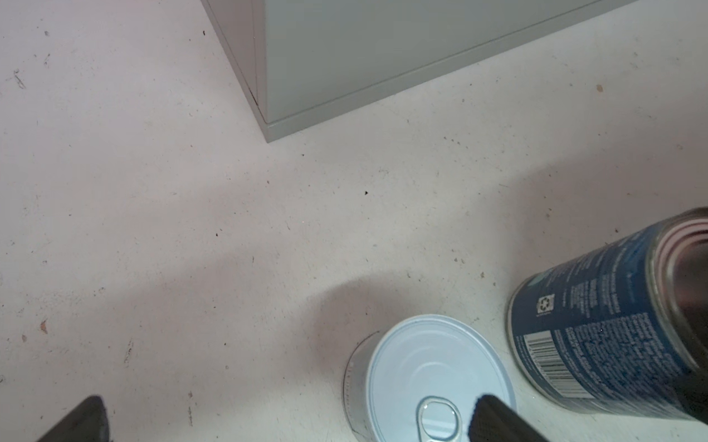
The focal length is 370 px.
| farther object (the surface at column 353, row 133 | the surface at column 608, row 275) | the surface at column 353, row 133 |
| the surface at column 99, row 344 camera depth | 0.218 m |
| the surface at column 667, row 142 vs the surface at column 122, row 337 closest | the surface at column 122, row 337 |
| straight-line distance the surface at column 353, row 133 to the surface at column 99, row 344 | 0.234 m |
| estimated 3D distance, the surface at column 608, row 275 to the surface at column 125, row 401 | 0.273 m |
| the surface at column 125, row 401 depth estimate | 0.212 m |
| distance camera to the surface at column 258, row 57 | 0.227 m |
